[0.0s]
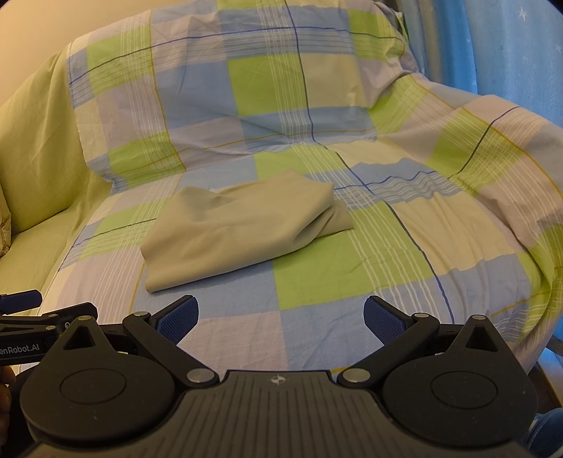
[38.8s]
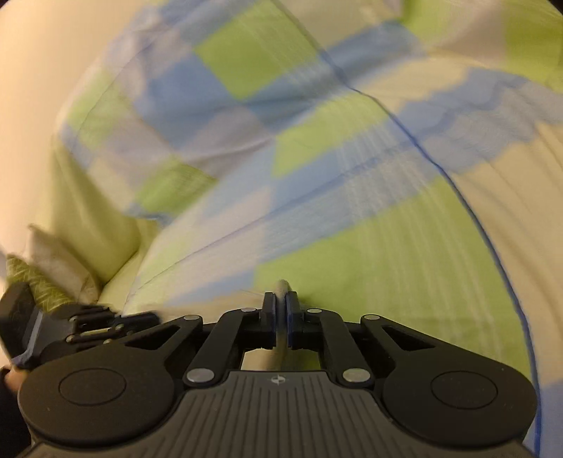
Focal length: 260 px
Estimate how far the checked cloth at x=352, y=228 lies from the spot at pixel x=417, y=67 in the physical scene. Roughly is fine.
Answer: 29 cm
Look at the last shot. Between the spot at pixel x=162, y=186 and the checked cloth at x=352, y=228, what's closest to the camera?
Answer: Closer: the checked cloth at x=352, y=228
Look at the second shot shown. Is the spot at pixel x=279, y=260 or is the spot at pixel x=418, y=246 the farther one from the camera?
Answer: The more distant is the spot at pixel x=279, y=260.
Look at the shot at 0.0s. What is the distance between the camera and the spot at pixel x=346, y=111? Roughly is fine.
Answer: Estimated at 59 cm.
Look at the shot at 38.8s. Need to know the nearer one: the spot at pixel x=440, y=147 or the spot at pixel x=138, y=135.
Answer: The spot at pixel x=440, y=147 is in front.
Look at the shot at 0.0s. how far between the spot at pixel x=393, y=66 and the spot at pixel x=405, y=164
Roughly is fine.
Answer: Around 31 cm.
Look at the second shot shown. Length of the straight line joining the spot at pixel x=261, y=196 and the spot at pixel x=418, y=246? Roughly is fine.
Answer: Approximately 22 cm.
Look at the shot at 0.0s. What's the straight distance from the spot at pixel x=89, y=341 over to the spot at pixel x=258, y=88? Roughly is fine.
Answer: Approximately 59 cm.
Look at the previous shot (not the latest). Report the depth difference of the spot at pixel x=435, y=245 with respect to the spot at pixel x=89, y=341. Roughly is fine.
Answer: About 20 cm further away.
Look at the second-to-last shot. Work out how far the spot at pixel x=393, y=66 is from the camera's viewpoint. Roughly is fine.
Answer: That's 52 cm.
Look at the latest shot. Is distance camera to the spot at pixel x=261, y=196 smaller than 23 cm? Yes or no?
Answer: No
